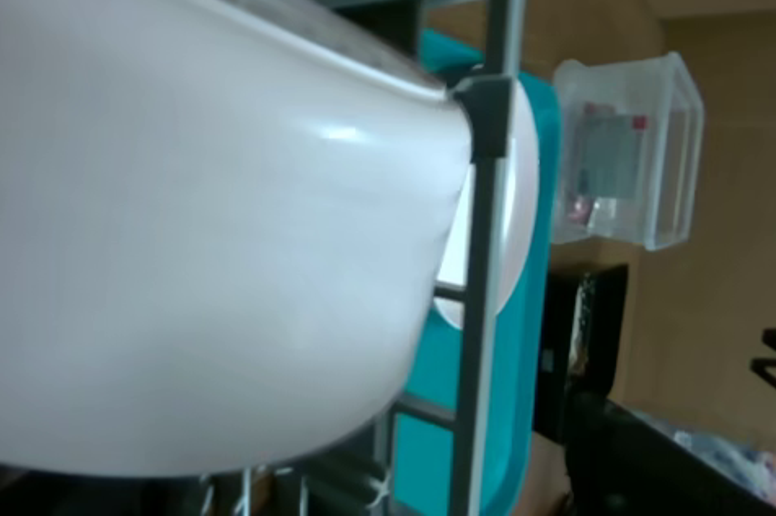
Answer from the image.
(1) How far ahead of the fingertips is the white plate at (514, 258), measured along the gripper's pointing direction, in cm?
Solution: The forward offset of the white plate at (514, 258) from the gripper's fingertips along the gripper's axis is 32.2 cm.
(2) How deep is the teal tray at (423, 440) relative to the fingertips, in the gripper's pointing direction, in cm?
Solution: The forward offset of the teal tray at (423, 440) from the gripper's fingertips along the gripper's axis is 20.2 cm.
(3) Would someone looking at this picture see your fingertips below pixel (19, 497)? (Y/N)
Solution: N.
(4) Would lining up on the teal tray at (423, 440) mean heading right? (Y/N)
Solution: Y
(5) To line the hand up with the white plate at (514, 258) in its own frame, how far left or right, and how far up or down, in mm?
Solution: To line the gripper up with the white plate at (514, 258) in its own frame, it should move 111 mm right and 152 mm down.
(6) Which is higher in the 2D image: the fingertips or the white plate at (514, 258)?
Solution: In the 2D image, the white plate at (514, 258) appears higher than the fingertips.
